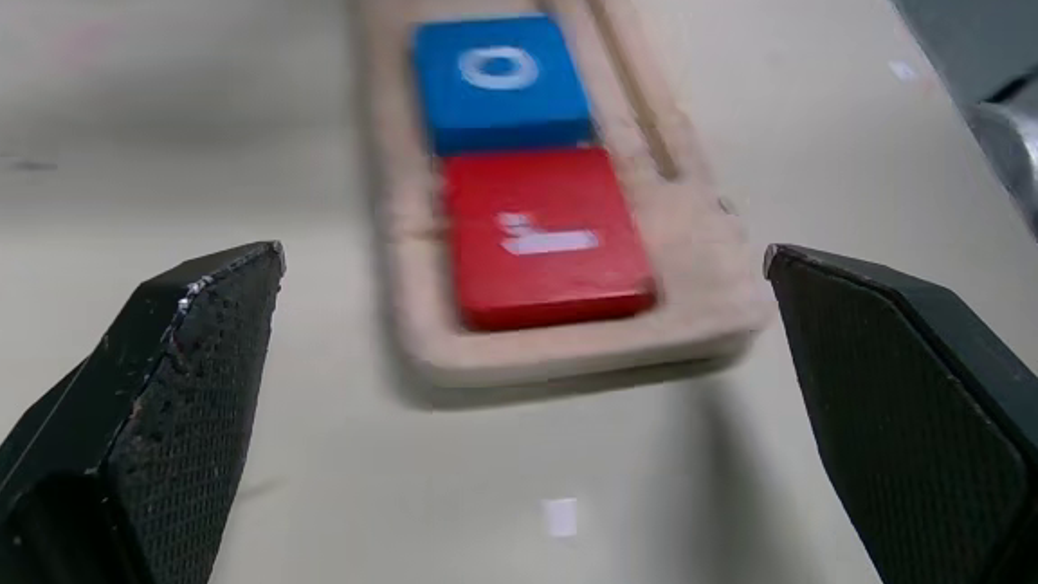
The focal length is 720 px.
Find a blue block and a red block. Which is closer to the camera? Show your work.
Blue block: pixel (500, 83), depth ~ 14.3 cm
Red block: pixel (546, 251), depth ~ 12.0 cm
Comparison: 12.0 < 14.3
Closer to the camera: red block
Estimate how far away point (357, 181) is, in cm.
13.9
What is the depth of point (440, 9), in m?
0.169
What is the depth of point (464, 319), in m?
0.114
